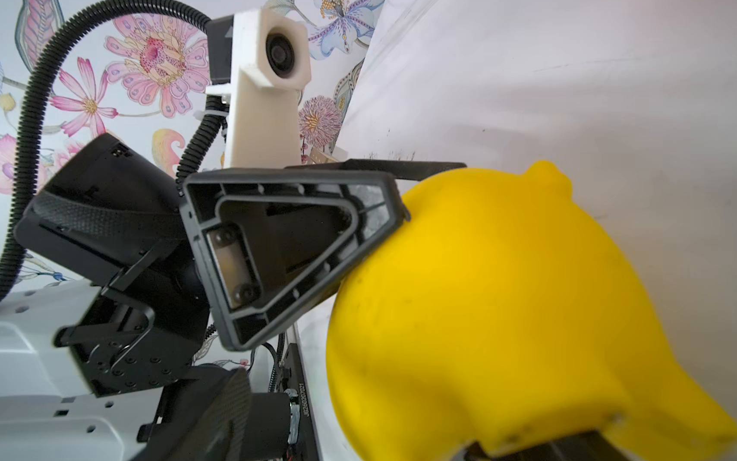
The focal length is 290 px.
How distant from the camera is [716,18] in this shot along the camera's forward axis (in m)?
0.103

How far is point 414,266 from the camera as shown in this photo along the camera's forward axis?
71 millimetres

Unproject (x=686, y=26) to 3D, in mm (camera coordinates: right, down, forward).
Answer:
(128, -76, 110)

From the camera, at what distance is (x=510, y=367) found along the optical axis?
0.198ft

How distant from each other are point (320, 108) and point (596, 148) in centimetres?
49.6

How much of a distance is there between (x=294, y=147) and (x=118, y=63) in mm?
472

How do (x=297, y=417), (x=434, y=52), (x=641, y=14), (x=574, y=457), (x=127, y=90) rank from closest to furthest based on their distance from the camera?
(x=574, y=457) < (x=641, y=14) < (x=434, y=52) < (x=297, y=417) < (x=127, y=90)

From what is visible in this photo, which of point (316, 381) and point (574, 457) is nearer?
point (574, 457)

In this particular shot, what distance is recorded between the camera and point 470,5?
0.243 metres

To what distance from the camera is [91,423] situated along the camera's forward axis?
9.30 inches

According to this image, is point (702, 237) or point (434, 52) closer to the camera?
point (702, 237)

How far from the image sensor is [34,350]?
163 mm

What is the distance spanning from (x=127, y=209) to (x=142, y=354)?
79 mm

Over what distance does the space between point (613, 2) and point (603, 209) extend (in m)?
0.100

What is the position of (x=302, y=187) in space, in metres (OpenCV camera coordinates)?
(-0.019, -0.012, 0.086)

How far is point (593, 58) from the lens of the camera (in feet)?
0.460

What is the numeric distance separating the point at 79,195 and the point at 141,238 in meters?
0.030

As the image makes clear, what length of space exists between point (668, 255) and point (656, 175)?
0.030 metres

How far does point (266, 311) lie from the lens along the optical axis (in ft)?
0.315

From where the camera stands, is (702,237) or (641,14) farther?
(641,14)

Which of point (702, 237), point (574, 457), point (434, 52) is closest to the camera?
point (574, 457)

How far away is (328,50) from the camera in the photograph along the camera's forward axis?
521mm

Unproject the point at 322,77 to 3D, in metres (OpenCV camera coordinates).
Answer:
(-0.085, -0.265, 0.531)
